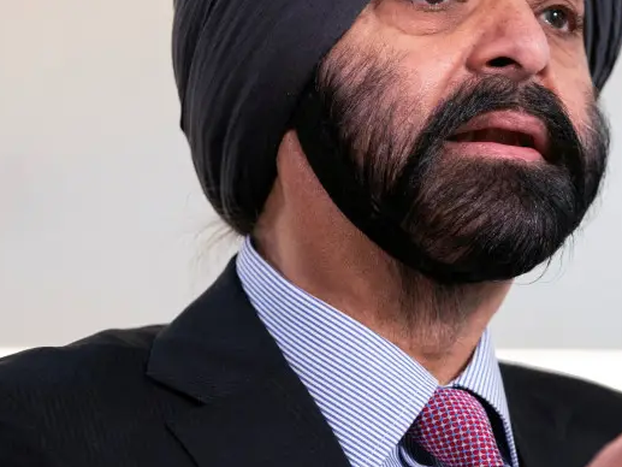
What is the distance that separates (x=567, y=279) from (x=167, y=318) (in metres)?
0.64

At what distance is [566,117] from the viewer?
118 inches

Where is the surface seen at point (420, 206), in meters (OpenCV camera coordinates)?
(0.09, -0.02, 2.89)

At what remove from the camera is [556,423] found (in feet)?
11.2

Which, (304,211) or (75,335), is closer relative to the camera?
(304,211)

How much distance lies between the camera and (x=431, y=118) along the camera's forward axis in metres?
2.94

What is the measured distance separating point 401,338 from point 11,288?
2.43 meters

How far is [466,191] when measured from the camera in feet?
9.50

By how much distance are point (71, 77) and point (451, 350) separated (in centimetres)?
249

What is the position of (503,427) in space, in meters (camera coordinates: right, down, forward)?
(0.18, 0.18, 3.13)

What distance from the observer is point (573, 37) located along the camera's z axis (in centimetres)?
324

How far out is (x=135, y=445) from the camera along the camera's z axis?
9.16 feet

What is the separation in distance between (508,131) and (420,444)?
285mm

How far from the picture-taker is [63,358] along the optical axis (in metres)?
2.96

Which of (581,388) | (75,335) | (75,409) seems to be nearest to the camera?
(75,409)

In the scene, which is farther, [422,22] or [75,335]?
[75,335]

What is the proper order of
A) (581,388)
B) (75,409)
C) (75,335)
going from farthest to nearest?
1. (75,335)
2. (581,388)
3. (75,409)

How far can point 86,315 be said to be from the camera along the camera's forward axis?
5.43 metres

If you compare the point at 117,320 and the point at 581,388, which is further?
the point at 117,320

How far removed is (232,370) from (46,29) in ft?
8.48

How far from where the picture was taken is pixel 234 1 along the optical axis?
3.12m

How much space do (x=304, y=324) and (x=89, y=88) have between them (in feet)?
8.15

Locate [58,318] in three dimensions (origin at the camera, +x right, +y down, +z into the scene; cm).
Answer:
(-40, 13, 542)
